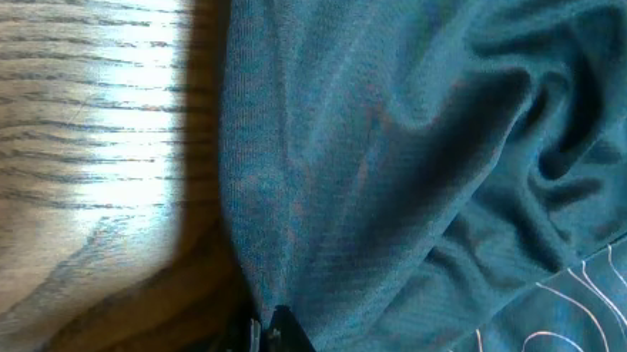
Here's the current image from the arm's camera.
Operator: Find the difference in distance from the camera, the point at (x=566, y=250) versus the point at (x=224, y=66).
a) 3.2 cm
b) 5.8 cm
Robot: b
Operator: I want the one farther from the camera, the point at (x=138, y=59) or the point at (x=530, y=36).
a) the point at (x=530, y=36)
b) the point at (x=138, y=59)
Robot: a
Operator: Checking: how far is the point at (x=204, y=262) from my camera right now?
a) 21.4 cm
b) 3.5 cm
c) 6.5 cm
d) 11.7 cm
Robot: d
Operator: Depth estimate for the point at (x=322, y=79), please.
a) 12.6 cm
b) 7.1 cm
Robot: a
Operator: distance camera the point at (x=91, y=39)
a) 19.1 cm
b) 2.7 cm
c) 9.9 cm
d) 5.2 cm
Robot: c
